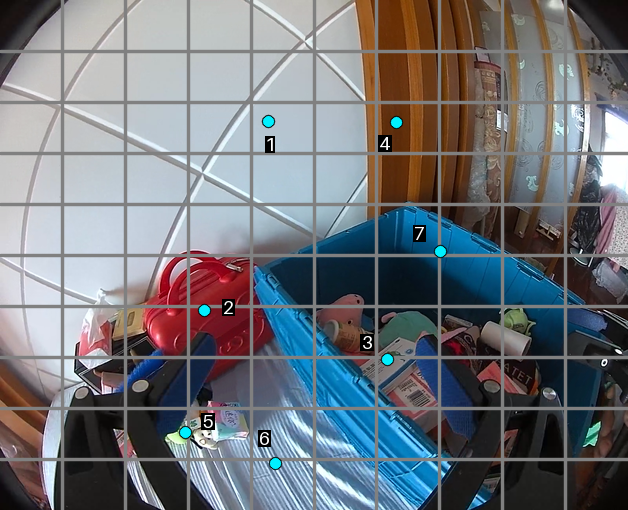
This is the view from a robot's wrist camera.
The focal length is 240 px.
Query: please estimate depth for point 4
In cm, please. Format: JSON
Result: {"answer_cm": 54.7}
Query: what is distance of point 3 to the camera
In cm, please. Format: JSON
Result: {"answer_cm": 33.7}
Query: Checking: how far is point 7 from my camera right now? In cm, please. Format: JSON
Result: {"answer_cm": 50.1}
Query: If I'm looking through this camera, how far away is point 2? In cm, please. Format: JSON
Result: {"answer_cm": 44.0}
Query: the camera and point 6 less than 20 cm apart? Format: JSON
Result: {"answer": false}
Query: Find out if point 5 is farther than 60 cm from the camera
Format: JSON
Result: {"answer": false}
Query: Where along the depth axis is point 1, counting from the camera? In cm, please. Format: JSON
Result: {"answer_cm": 50.2}
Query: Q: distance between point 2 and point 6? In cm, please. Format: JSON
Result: {"answer_cm": 35.4}
